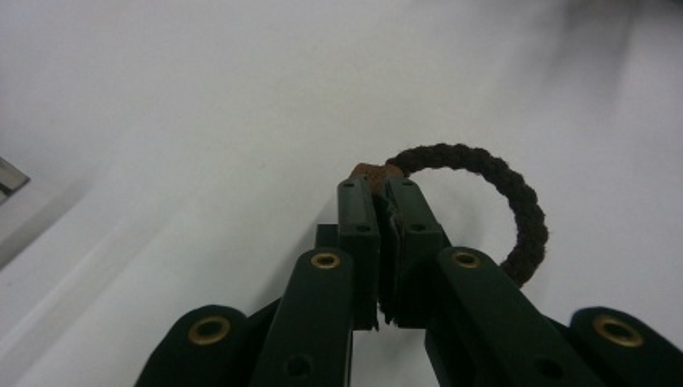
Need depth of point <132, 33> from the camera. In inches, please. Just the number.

8.3

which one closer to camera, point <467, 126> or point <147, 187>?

point <147, 187>

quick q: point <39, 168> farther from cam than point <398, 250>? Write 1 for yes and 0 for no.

1

